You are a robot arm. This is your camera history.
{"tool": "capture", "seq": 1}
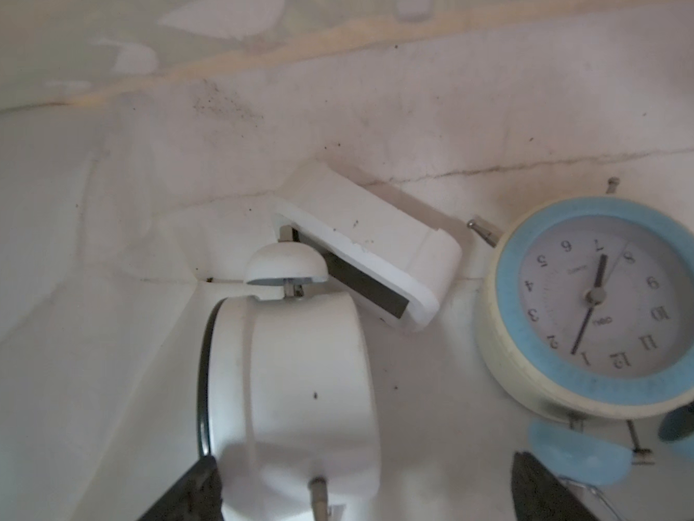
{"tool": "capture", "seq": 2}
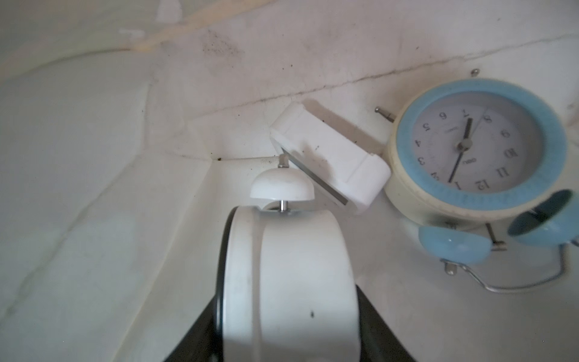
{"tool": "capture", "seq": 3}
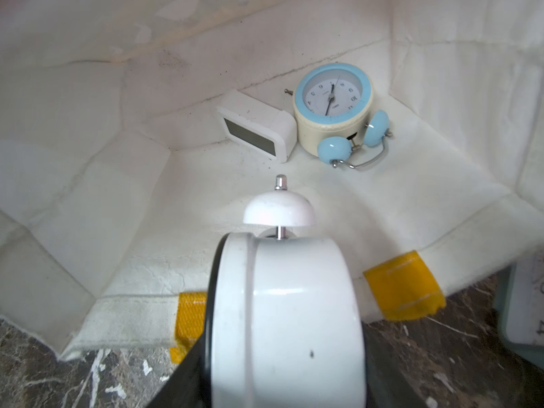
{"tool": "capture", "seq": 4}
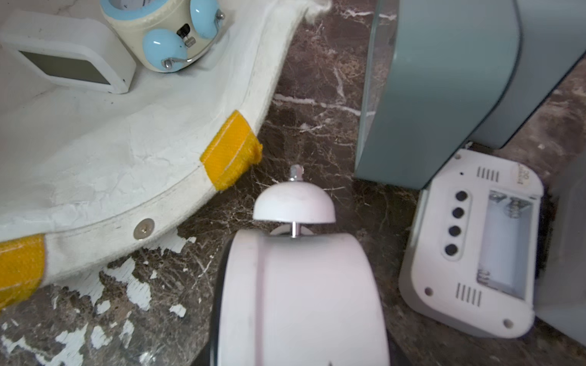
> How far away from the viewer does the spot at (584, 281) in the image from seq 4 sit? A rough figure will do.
About 0.10 m.
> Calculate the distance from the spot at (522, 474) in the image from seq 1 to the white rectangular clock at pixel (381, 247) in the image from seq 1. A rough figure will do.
I'd say 0.09 m.
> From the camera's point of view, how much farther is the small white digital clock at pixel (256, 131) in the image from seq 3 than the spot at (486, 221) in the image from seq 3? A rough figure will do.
Something like 0.11 m.
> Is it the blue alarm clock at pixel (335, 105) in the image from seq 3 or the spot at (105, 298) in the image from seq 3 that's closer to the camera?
The spot at (105, 298) in the image from seq 3, by the look of it.
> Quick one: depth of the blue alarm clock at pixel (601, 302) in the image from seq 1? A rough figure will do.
Close to 0.13 m.
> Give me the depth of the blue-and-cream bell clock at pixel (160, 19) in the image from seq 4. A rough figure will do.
About 0.21 m from the camera.
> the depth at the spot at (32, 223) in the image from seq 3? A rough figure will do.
Depth: 0.13 m.
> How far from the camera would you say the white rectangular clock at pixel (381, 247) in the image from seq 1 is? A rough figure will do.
About 0.15 m.
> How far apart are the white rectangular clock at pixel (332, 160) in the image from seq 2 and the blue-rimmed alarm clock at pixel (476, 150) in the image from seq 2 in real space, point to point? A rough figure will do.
Around 0.08 m, point to point.
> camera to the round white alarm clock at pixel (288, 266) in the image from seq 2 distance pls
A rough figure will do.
Depth: 0.08 m.
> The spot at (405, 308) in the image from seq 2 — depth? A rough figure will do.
Looks like 0.13 m.
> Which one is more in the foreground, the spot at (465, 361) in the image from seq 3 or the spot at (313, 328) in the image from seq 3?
That's the spot at (313, 328) in the image from seq 3.
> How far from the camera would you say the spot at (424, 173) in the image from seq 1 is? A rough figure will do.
About 0.18 m.
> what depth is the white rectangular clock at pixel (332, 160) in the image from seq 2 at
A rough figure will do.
0.13 m from the camera.
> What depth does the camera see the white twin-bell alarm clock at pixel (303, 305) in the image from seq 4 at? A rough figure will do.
Somewhere near 0.08 m.
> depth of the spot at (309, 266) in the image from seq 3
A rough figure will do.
The spot at (309, 266) in the image from seq 3 sits about 0.09 m away.
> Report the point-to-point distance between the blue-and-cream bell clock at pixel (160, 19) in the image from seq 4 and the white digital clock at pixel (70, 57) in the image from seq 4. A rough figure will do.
About 0.08 m, straight-line.
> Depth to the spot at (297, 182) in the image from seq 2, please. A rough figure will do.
The depth is 0.10 m.
